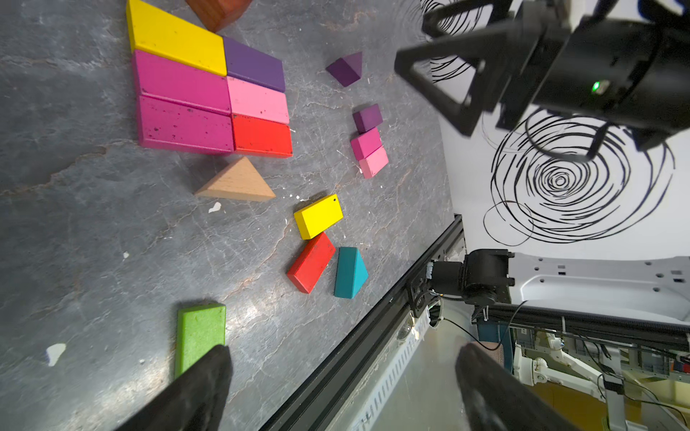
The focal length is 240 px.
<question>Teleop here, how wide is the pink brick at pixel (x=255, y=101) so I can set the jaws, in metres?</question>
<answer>0.031 metres</answer>
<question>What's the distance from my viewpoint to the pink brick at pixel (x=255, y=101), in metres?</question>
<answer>0.221 metres</answer>
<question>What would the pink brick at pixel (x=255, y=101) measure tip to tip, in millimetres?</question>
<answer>55 millimetres</answer>
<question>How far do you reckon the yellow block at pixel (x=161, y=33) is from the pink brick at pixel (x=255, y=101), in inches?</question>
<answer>2.9 inches</answer>
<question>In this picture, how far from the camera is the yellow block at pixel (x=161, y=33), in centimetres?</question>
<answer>16.8 centimetres</answer>
